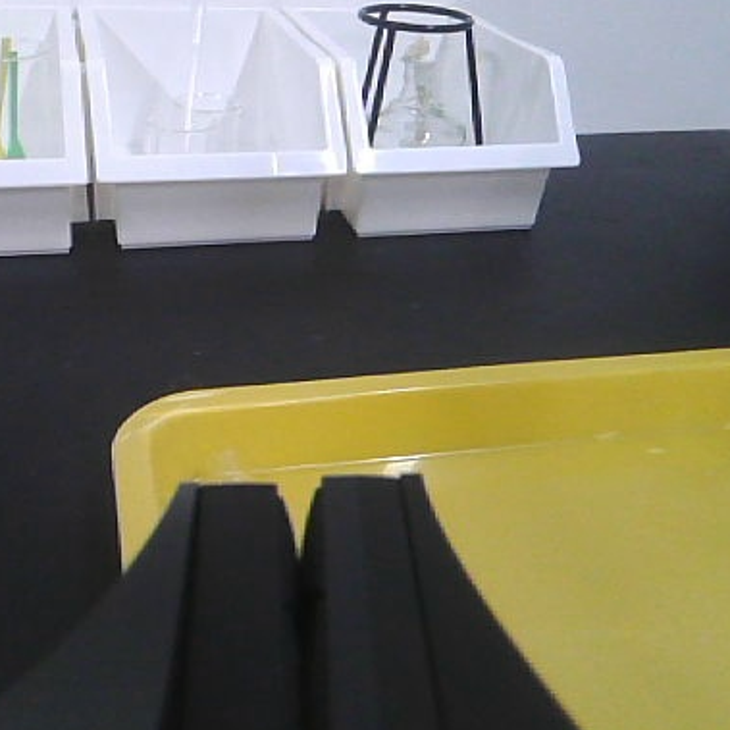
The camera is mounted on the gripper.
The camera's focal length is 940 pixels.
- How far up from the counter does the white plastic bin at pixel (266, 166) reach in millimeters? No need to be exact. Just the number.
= 111
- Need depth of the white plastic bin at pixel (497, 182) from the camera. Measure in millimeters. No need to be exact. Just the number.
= 647
